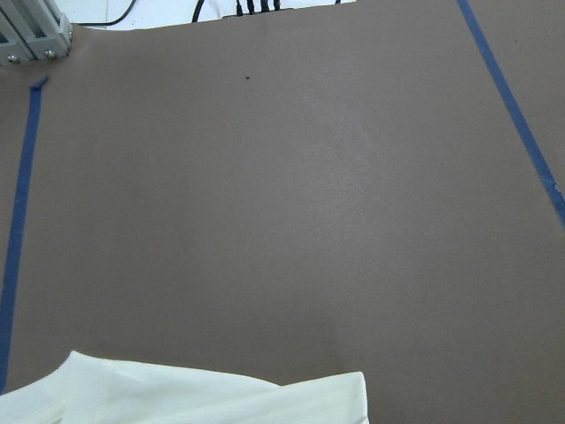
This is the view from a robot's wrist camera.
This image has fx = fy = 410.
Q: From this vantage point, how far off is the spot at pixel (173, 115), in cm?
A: 34.5 cm
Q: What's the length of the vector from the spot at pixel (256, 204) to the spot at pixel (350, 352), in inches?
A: 4.8 in
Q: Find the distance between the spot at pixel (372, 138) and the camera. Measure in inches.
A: 13.0 in
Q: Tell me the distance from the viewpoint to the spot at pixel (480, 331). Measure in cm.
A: 26.2 cm
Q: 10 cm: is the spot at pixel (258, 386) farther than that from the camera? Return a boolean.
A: true
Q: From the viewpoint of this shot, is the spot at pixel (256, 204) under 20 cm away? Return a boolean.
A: false
